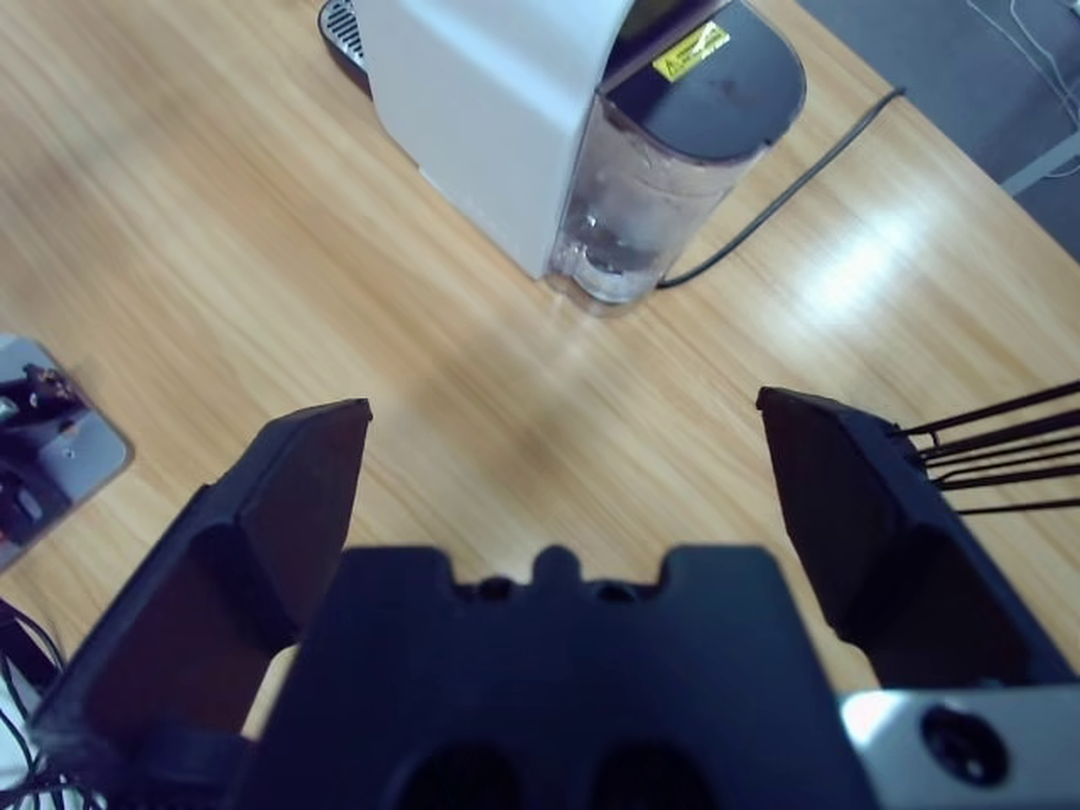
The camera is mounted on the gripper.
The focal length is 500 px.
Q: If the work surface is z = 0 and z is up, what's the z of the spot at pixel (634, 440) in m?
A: 0.000 m
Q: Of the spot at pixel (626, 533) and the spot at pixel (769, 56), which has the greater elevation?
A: The spot at pixel (769, 56)
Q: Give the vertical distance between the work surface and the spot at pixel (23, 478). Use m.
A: 0.023 m
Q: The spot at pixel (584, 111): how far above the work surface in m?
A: 0.154 m
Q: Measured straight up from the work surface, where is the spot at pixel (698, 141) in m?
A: 0.166 m
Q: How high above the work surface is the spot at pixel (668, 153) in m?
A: 0.164 m
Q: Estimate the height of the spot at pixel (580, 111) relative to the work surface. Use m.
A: 0.154 m
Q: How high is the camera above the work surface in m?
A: 0.339 m
